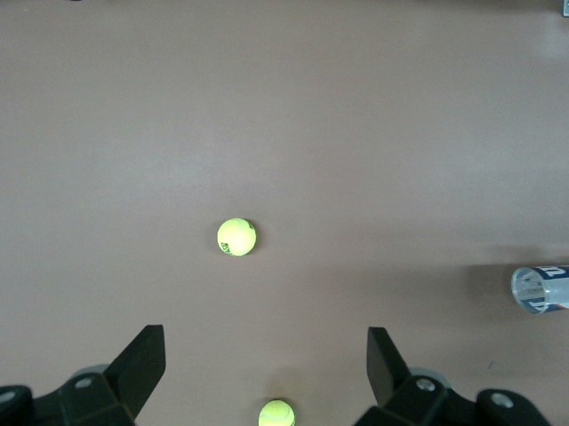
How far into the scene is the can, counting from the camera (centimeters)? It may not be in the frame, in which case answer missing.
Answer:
59.0
